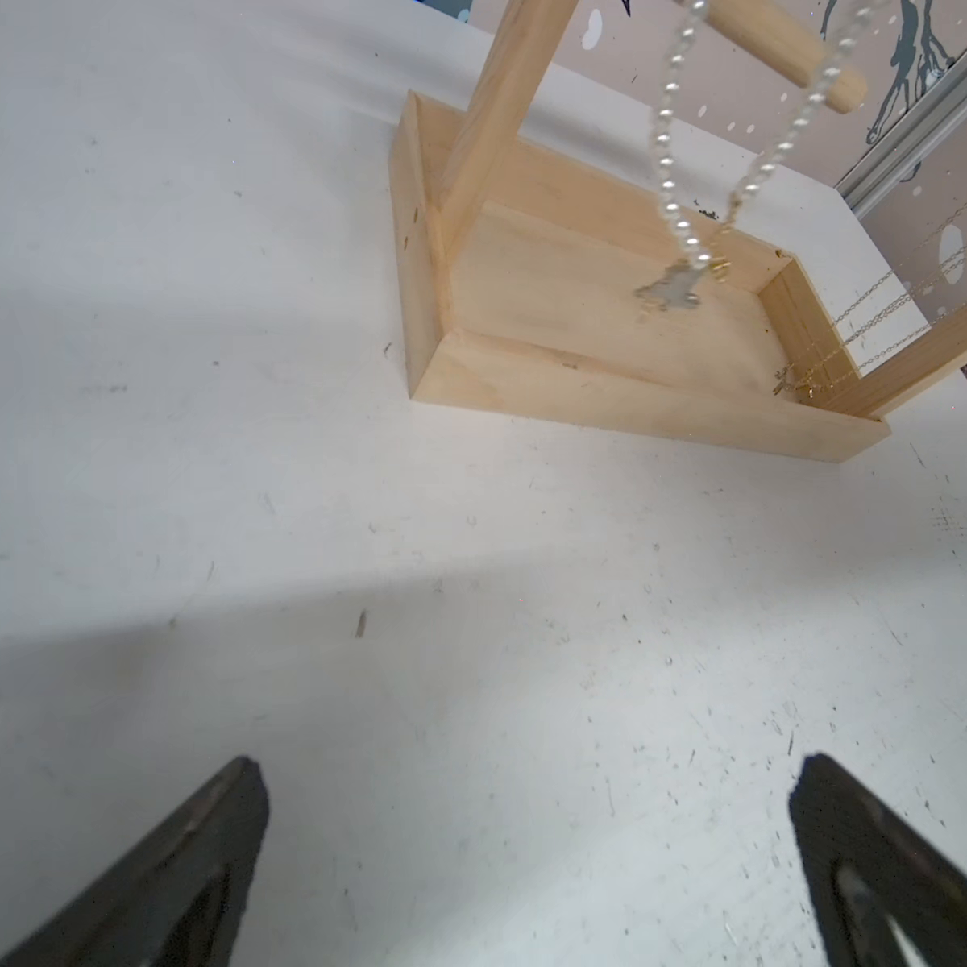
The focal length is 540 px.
Prompt: need to line up on the post at (483, 129), how much each way
(in centimeters) Leave out the unit. Count left and down as positive.
Response: +1.6, -10.4

Prompt: Break down the path from the hand to the pale wooden jewelry display stand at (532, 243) into its three gripper-frame parts. (in centimeters) Leave out the unit. Use signs: + is left and down and forward.
Response: -0.4, -5.6, +27.8

Prompt: What is the forward (approach-axis) distance from the jaw tips to the post at (483, 129)? (in centimeters) Leave out the unit.
Response: 17.6

